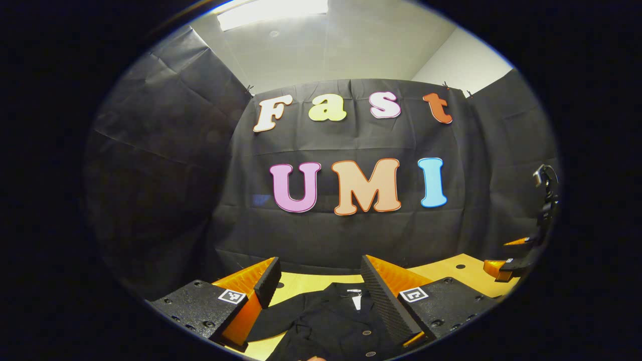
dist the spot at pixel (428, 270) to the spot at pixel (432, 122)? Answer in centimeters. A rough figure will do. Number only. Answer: 88
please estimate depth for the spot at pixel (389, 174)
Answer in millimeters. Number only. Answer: 715
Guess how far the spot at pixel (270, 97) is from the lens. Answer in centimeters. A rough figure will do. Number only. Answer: 99
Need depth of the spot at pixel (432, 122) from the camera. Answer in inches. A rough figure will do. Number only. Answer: 27
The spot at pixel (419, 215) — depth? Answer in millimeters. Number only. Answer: 661
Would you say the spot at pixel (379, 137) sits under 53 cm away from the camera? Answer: No
